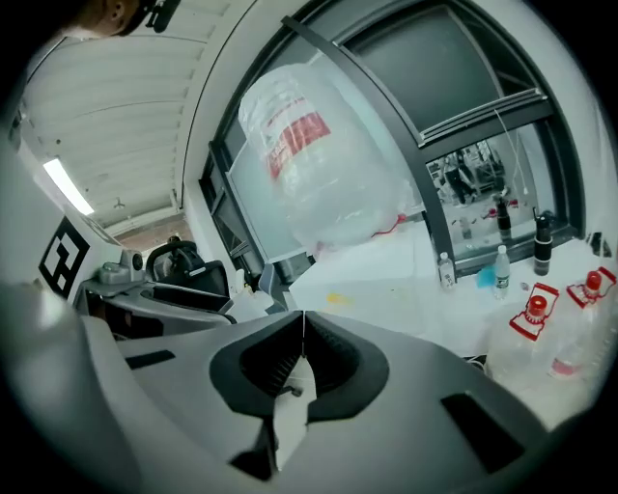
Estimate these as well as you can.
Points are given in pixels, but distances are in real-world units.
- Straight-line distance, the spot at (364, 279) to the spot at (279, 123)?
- Somewhere around 31.3 cm.
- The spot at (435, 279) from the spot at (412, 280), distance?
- They're about 2.9 cm apart.
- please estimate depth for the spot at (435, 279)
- The camera is 14.2 cm from the spot at (435, 279).
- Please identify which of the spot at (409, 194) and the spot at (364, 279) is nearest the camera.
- The spot at (364, 279) is closer to the camera.
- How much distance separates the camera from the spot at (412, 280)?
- That's 15.8 cm.
